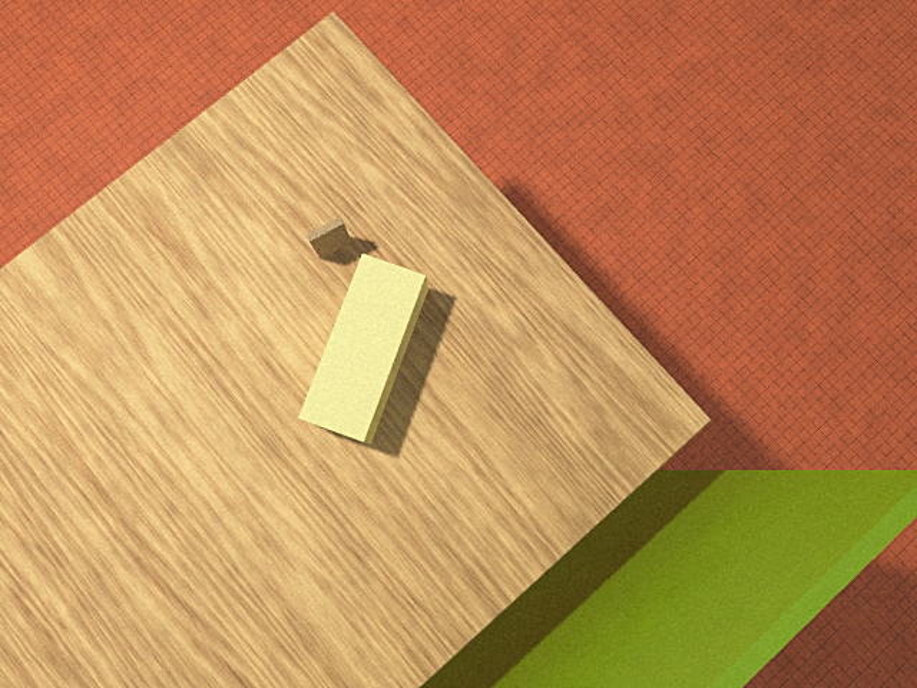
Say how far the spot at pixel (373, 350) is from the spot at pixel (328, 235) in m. 0.18
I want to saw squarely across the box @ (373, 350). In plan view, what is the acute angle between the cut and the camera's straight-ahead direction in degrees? 70
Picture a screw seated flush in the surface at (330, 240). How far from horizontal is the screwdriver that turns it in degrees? 1
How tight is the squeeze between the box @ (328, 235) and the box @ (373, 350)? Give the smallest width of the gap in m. 0.05
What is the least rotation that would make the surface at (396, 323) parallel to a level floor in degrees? 0
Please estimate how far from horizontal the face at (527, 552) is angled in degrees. 0
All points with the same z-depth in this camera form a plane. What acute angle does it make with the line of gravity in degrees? 80
